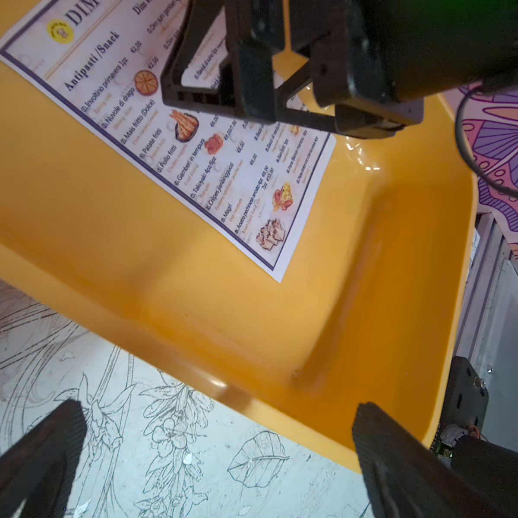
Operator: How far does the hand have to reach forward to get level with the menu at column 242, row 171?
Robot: 14.9 cm.
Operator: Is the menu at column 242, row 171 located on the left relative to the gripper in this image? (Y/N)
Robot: N.
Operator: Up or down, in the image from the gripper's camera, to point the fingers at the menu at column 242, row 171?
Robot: Up.
